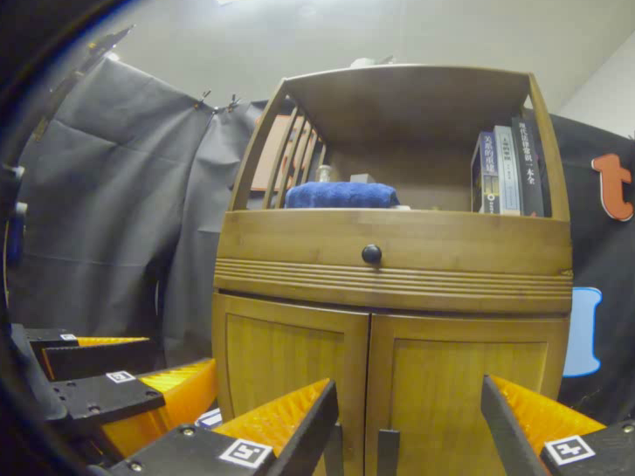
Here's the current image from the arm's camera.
what is distance of pixel (612, 181) to the camera
Answer: approx. 0.520 m
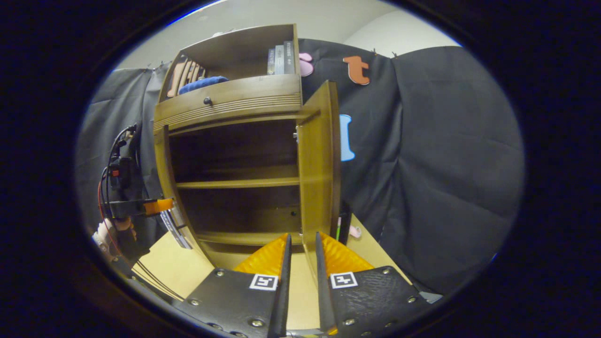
what is distance of pixel (196, 203) to the camera
Answer: approx. 0.599 m
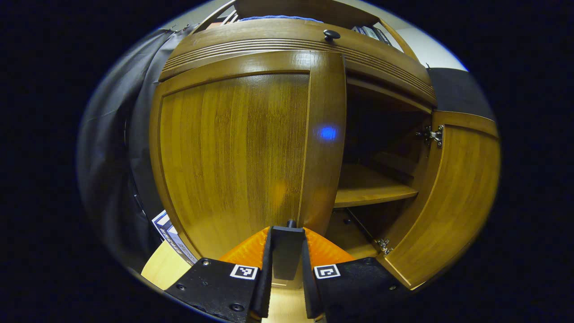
what is distance of pixel (384, 237) to the camera
Answer: approx. 0.296 m
